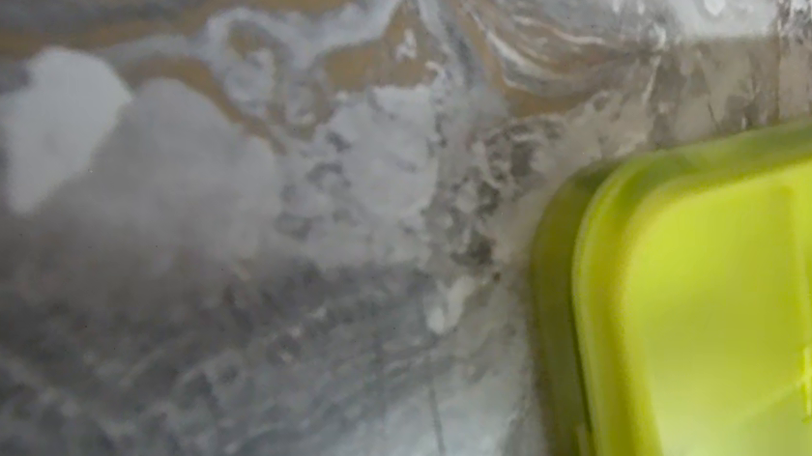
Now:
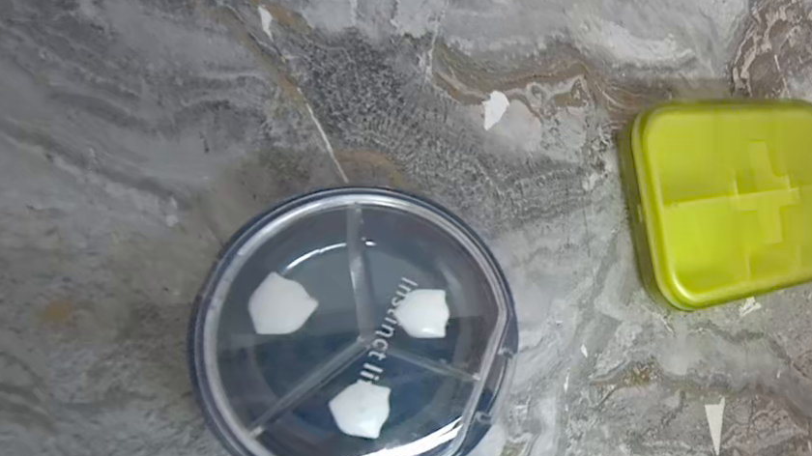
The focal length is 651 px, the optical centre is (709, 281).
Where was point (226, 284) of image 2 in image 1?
out of view
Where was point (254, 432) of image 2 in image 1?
out of view
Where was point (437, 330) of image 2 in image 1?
out of view
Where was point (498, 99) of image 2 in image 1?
[67, 82]
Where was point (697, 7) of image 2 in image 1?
out of view
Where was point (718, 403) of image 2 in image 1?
out of view
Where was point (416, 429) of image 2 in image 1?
out of view
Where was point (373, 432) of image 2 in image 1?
out of view
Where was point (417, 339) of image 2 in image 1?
out of view
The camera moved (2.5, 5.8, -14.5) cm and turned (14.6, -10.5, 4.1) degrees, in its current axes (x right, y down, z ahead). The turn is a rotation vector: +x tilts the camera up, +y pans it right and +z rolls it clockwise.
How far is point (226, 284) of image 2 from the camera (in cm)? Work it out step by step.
Same point in image 1: out of view, so can't triangulate
Estimated depth ≈ 14.8 cm
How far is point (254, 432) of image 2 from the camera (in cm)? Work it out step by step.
Same point in image 1: out of view, so can't triangulate
Estimated depth ≈ 14.9 cm
